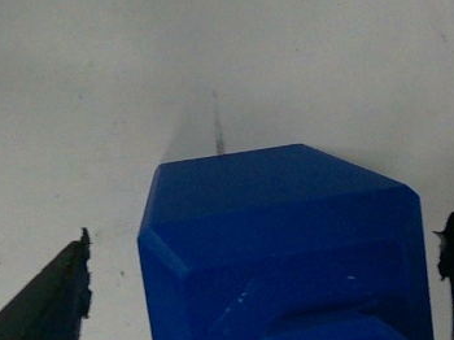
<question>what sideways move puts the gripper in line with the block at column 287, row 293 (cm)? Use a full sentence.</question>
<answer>Relative to the jaws, the side-to-side position of the block at column 287, row 293 is 0.4 cm to the right.</answer>
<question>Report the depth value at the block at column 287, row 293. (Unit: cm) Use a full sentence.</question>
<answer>From the lens, the block at column 287, row 293 is about 7.1 cm away.</answer>
